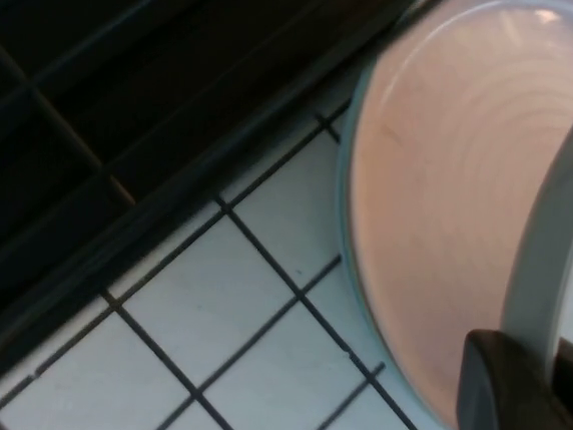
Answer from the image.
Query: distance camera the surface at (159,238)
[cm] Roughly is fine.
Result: Approximately 20cm.
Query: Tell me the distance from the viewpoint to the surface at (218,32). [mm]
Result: Approximately 214mm.
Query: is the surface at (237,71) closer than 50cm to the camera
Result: Yes.
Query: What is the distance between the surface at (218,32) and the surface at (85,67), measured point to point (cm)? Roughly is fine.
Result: Approximately 5cm.
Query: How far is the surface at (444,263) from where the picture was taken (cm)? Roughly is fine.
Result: Approximately 23cm.
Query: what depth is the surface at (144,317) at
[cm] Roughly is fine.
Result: Approximately 20cm.
